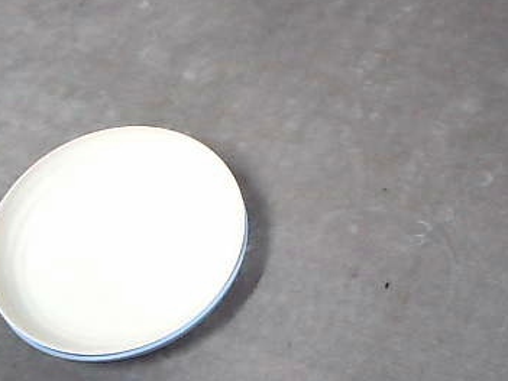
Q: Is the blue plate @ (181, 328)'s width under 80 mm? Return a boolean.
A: false
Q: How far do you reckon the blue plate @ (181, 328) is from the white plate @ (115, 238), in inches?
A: 4.4
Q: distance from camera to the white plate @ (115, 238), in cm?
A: 51.3
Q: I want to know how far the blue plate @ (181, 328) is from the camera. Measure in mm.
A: 444
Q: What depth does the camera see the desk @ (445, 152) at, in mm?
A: 511
